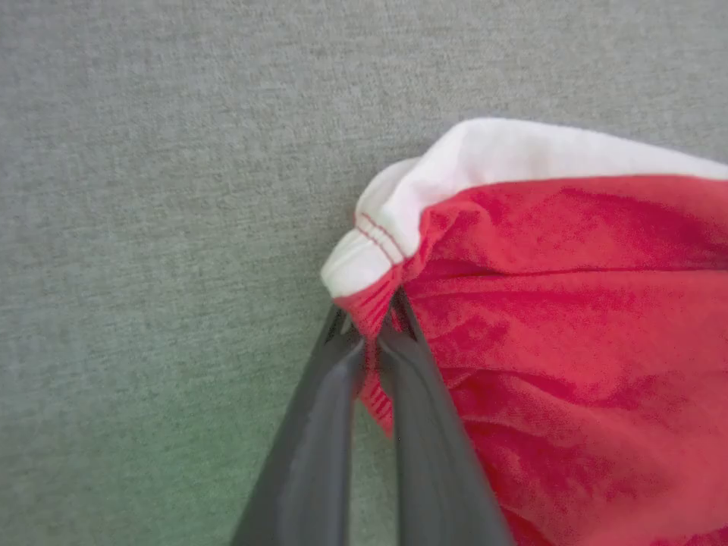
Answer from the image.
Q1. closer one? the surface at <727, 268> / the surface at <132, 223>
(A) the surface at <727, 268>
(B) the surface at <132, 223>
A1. (B) the surface at <132, 223>

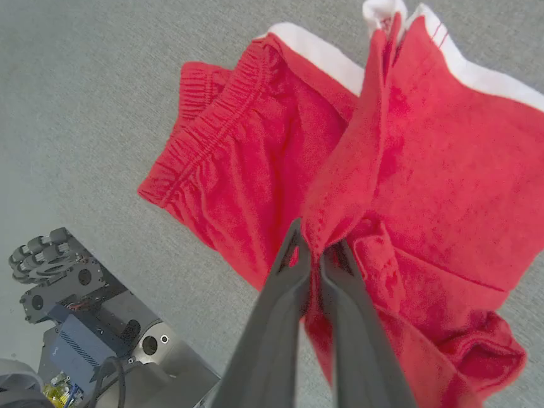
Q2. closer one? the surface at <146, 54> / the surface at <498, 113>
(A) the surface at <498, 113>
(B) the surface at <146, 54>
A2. (A) the surface at <498, 113>

